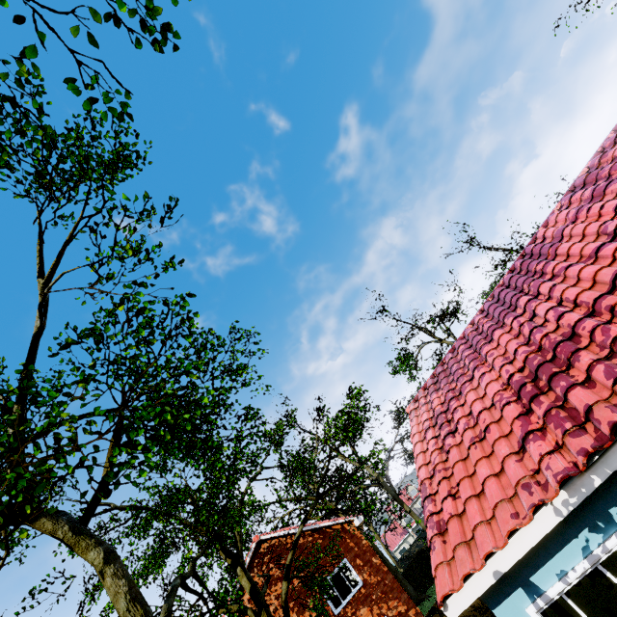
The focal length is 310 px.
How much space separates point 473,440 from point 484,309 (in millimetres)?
4819

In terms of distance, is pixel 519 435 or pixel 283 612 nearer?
pixel 519 435

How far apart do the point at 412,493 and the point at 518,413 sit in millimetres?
79093

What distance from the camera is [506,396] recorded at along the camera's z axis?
6.33 meters

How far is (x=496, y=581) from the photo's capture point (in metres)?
5.19

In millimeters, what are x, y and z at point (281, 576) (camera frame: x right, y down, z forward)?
(-1553, 15122, 17438)

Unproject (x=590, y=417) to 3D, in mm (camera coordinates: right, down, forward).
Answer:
(4028, 1563, 4406)

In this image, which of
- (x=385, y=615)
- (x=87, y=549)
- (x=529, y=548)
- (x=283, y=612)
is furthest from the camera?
(x=385, y=615)

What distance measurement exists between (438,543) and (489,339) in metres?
5.04

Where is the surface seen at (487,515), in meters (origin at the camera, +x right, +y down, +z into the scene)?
(3.01, 3.49, 5.20)

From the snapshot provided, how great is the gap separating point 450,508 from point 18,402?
30.8 feet

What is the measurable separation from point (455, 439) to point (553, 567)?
8.87ft

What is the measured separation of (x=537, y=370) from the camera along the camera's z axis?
19.4ft

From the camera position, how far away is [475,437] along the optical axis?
657cm

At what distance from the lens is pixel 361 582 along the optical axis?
55.3 ft

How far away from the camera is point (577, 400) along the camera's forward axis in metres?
4.68

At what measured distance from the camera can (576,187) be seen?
8625 millimetres

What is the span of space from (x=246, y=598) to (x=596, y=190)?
77.0ft

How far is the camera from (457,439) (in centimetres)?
721

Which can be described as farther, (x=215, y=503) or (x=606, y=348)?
(x=215, y=503)

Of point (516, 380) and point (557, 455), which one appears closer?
point (557, 455)

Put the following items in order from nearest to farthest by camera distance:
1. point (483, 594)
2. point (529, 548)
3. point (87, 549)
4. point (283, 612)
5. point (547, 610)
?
point (529, 548) < point (547, 610) < point (483, 594) < point (87, 549) < point (283, 612)

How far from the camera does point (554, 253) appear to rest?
7602 millimetres
